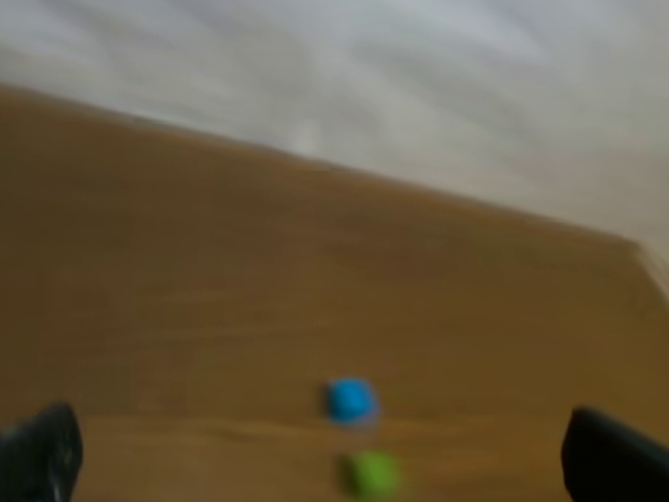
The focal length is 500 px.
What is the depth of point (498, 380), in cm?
52.5
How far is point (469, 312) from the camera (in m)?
0.592
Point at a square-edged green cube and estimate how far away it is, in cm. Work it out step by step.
Location: (376, 479)
Edges: (351, 480), (395, 469)
Apparent size = sqrt((395 - 351)^2 + (480 - 469)^2) = 45 px
Actual size ≈ 3.5 cm
Distance = focal length * actual size / apparent size = 500 * 3.5 / 45 = 38.9 cm
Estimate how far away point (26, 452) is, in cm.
8.3
